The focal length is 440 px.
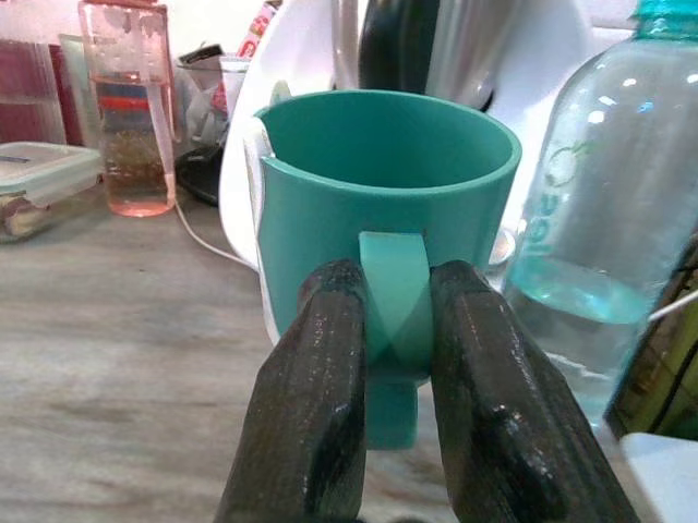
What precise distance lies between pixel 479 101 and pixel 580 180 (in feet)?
0.67

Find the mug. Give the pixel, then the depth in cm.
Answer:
[384,229], 10.3 cm

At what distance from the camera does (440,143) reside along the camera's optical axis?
0.17 metres

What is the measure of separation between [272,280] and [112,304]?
24.5cm

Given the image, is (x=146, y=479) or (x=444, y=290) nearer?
(x=444, y=290)

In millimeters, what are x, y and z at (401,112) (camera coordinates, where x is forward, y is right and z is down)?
(167, 21, -54)

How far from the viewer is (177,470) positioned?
0.682 ft

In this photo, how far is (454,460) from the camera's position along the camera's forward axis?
70 millimetres

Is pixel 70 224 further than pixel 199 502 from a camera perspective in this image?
Yes

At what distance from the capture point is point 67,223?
1.468 feet

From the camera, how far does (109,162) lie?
47.0 centimetres

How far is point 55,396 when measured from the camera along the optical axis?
9.55 inches

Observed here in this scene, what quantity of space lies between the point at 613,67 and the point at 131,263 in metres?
0.37

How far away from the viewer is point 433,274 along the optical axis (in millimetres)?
92

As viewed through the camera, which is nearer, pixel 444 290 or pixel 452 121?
pixel 444 290

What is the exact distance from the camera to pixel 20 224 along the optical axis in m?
0.40

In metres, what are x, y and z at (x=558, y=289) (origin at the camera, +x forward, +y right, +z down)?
(0.201, 0.097, 0.016)

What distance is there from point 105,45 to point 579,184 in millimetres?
437
